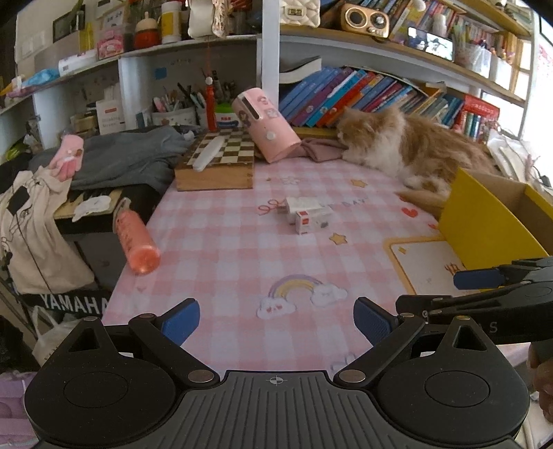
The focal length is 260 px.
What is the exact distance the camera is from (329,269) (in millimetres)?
315

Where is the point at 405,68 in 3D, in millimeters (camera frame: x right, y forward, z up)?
(451, 690, 600)

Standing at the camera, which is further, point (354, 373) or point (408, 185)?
point (408, 185)

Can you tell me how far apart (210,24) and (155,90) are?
0.458 metres

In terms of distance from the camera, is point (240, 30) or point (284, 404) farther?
point (240, 30)

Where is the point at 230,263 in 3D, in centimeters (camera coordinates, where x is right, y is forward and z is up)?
(-6.0, 31.9, -3.2)

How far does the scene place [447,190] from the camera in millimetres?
442

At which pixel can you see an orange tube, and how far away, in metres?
(137, 238), 0.289 metres

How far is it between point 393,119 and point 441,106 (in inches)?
12.28

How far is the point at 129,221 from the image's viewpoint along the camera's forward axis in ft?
1.030

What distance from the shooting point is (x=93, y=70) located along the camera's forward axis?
597 mm

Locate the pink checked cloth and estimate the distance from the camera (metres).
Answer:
(224, 248), 0.341 metres

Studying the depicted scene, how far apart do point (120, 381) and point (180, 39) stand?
73.0 centimetres

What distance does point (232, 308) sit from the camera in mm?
266

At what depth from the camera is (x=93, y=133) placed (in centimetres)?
65.7

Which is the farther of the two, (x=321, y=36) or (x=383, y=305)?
(x=321, y=36)

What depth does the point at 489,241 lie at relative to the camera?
0.266m

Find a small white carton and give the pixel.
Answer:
[305,215]

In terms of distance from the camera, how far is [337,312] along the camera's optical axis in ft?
0.872

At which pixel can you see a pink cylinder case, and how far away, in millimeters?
[266,125], 500 millimeters

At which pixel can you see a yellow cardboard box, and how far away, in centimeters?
[484, 220], 27.7 centimeters

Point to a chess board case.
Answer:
(218, 165)

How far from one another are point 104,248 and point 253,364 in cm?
93.8
